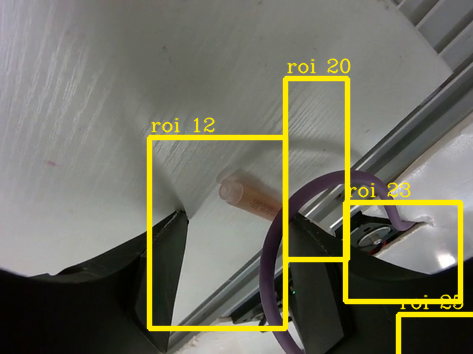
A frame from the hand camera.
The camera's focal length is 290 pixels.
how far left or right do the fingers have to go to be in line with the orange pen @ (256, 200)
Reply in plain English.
The TCP must translate sideways to align with the orange pen @ (256, 200), by 0.011 meters right.
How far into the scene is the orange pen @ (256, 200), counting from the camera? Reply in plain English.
From the look of it, the orange pen @ (256, 200) is 0.147 meters from the camera.
